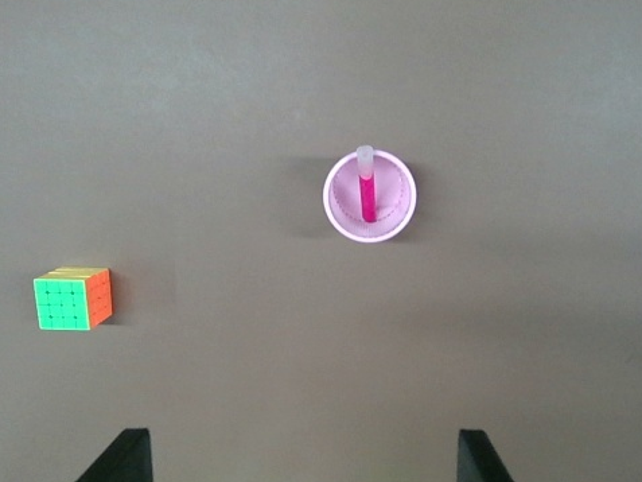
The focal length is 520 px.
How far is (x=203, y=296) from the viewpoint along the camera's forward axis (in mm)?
642

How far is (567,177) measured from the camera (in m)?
0.585

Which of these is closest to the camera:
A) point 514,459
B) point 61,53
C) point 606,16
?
point 606,16

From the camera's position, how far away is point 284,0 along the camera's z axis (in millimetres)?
574

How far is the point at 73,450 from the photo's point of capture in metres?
0.695

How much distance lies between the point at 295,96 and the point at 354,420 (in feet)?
1.324

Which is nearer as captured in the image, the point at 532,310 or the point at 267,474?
the point at 532,310

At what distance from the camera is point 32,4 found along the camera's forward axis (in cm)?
59.4

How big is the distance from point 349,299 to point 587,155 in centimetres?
31.8

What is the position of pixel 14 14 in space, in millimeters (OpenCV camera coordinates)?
(-340, -251, 597)

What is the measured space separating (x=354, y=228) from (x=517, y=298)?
0.226 m

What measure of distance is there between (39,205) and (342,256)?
0.368m

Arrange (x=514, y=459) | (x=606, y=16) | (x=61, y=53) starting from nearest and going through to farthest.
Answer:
(x=606, y=16) < (x=61, y=53) < (x=514, y=459)

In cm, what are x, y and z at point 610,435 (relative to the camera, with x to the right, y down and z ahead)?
(36.9, 24.8, 63.7)

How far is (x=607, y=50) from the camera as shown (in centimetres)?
55.8

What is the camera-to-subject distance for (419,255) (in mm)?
613

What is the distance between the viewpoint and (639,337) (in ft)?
2.010

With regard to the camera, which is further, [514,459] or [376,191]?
[514,459]

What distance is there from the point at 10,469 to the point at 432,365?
59.0cm

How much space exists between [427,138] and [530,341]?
0.907ft

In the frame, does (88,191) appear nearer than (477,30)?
No

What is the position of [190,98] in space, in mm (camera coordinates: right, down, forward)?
(-147, -160, 600)

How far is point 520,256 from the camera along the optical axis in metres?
0.605
